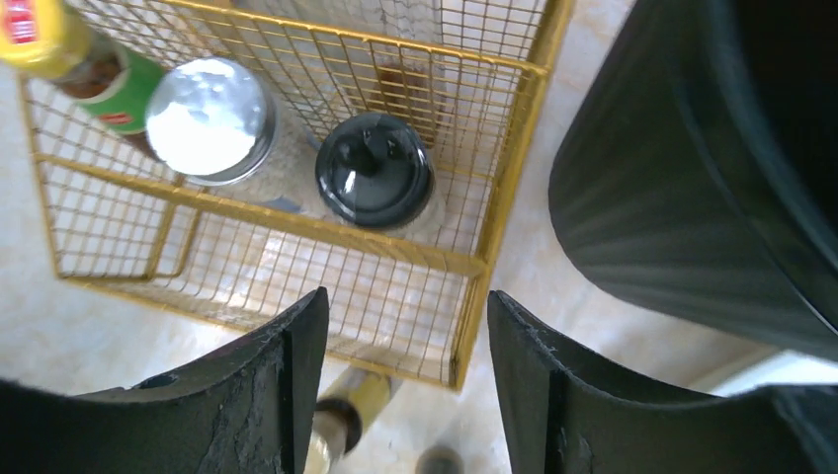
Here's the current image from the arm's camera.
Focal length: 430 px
1. Versus the spice bottle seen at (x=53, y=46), is the basket seen at (x=213, y=257) closer or farther in camera depth?
A. closer
B. farther
B
2. Is it left or right that the spice bottle needs to move in order to be horizontally centred in the image?
A. right
B. left
A
3. Should the gripper move to the right or to the left in order to line up with the basket seen at (x=213, y=257)?
A. left
B. right
A
4. On the screen, to get to the spice bottle, which vertical direction does the basket seen at (x=213, y=257) need to take?
A. down
B. up
B
